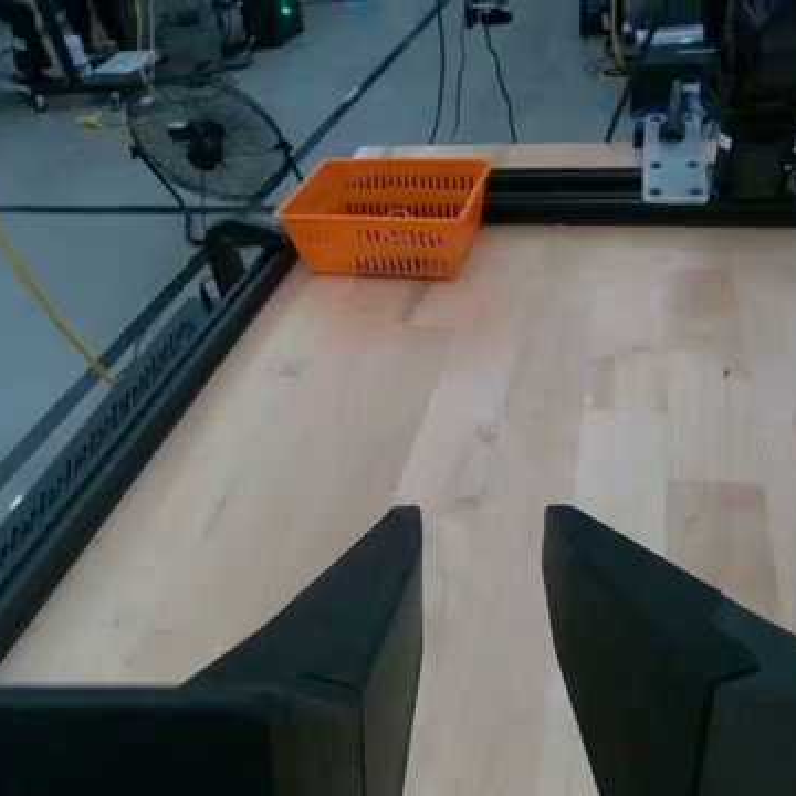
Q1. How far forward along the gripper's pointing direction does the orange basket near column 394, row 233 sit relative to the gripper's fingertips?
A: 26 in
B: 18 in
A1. B

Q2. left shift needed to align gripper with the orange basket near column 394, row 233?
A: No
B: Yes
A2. B

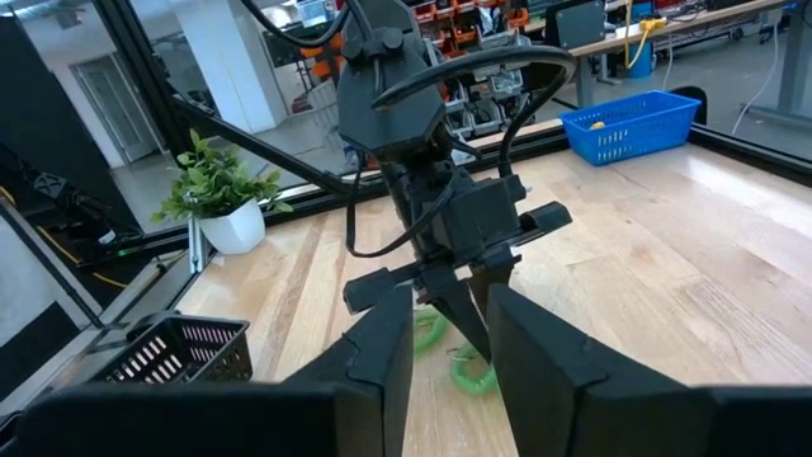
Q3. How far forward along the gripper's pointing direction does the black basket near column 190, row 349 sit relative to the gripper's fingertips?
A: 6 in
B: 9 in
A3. B

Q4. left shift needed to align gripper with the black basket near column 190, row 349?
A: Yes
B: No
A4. A

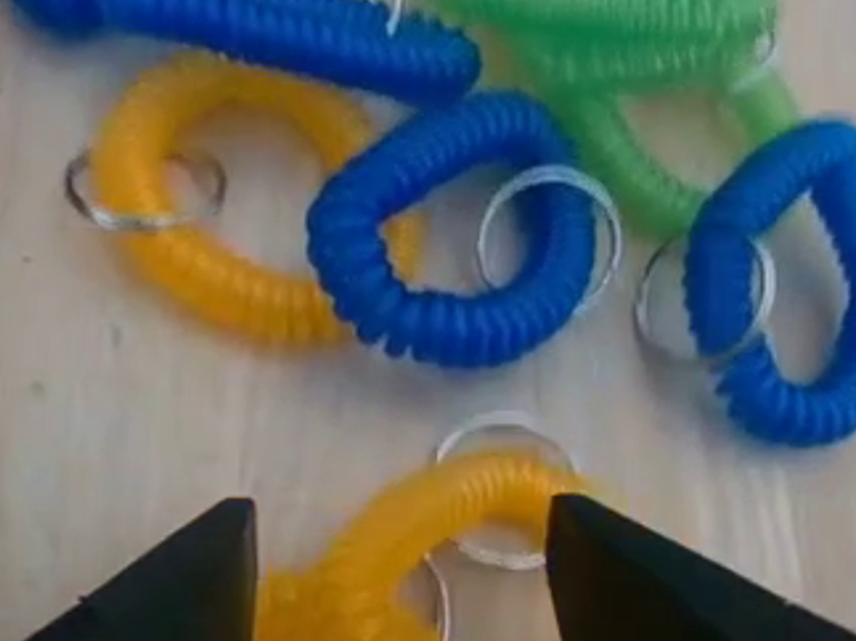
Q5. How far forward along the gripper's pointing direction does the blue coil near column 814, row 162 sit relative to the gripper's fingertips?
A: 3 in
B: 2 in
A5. B

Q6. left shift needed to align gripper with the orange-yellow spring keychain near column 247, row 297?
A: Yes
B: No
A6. A

